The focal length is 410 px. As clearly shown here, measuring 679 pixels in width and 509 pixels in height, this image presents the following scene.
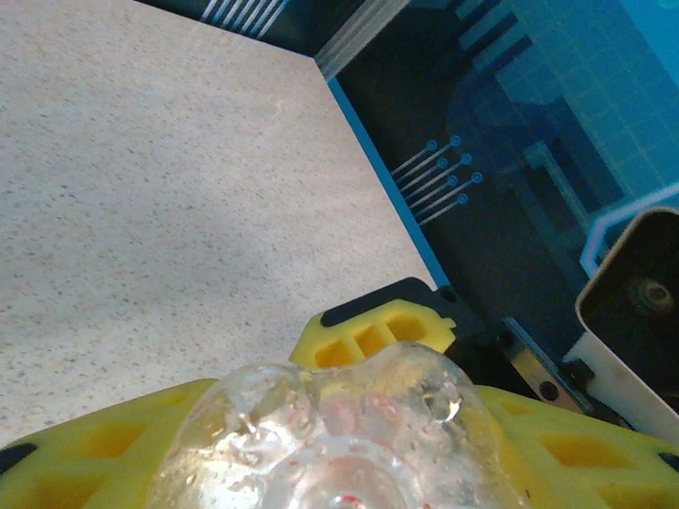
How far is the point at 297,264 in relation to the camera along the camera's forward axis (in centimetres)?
48.1

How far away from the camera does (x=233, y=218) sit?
1.455ft

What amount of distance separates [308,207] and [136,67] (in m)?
0.249

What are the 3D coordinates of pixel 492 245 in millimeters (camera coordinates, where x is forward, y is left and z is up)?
(696, -259, 14)

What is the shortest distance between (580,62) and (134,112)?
1.933ft

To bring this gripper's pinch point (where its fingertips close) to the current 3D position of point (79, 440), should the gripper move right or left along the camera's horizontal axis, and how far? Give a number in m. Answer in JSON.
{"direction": "left", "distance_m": 0.044}

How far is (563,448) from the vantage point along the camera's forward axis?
6.9 cm

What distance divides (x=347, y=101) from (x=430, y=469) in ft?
2.620

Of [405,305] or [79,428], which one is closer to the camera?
[79,428]

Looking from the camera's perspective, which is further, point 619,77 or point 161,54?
point 619,77

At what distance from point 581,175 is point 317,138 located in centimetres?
39.9

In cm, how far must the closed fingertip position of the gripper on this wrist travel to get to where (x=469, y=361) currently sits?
7.5

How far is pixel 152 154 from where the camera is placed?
407 millimetres

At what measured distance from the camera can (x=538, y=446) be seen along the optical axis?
63 millimetres

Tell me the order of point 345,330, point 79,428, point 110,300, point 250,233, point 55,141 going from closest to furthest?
1. point 79,428
2. point 345,330
3. point 110,300
4. point 55,141
5. point 250,233

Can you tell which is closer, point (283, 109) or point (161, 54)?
point (161, 54)

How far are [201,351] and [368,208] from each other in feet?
1.238

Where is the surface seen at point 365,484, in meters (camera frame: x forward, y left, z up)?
(0.062, -0.004, -0.035)

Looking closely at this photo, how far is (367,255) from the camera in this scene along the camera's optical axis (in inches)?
23.26

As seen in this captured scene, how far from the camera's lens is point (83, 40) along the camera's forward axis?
41.0 cm

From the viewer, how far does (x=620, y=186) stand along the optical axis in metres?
0.580

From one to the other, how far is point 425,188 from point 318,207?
0.267 metres

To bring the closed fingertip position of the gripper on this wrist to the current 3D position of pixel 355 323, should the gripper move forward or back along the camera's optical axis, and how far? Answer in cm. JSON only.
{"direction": "forward", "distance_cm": 3.0}

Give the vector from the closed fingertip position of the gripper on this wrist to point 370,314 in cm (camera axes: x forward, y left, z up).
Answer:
(3.3, -0.8, 1.6)

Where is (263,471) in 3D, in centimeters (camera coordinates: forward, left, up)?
(6.2, 1.1, -3.3)

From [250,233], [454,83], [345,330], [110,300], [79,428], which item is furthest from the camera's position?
[454,83]

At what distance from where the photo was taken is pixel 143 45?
1.531 ft
